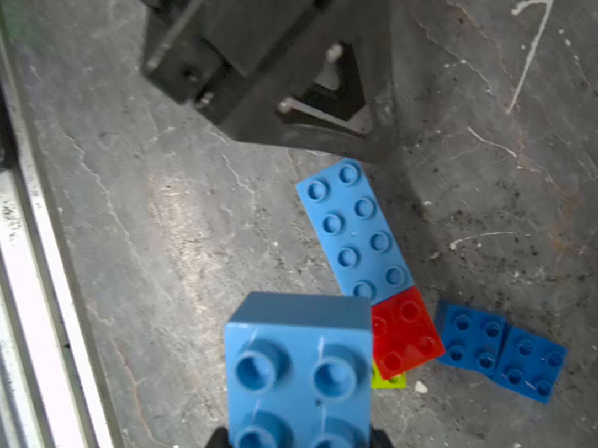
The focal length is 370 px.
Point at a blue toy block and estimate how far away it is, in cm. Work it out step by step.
Pixel: (297, 340)
Opposite edges: (229, 428), (369, 428)
Apparent size = 369 - 229 = 140 px
Real size ≈ 3.2 cm
Depth = focal length · real size / apparent size = 370 · 3.2 / 140 = 8.5 cm
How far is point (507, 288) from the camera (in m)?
0.225
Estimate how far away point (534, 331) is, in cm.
22.4
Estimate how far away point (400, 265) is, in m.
0.172
